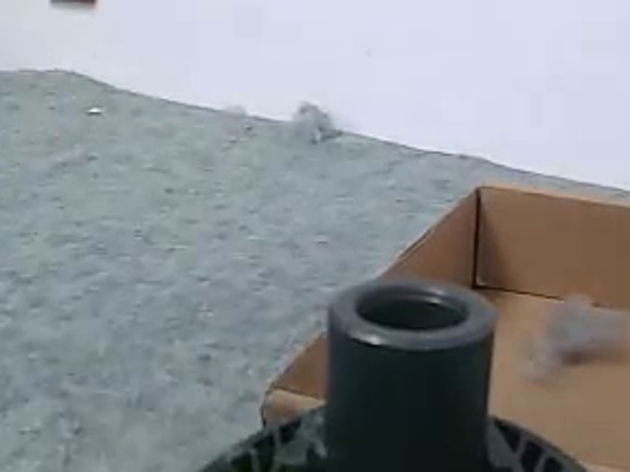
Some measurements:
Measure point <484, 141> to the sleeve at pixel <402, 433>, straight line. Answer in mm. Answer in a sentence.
I get 427 mm.
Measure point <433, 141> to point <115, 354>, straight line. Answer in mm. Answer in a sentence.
I get 253 mm.
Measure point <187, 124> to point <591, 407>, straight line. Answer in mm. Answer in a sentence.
I get 376 mm.
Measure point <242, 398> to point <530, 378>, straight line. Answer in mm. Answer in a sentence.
I get 90 mm.
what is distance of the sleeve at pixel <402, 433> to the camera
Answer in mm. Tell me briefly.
Around 106 mm.
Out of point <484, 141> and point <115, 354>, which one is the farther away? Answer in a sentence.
Point <484, 141> sits farther back.
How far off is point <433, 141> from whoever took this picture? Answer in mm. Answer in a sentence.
It's 541 mm away.
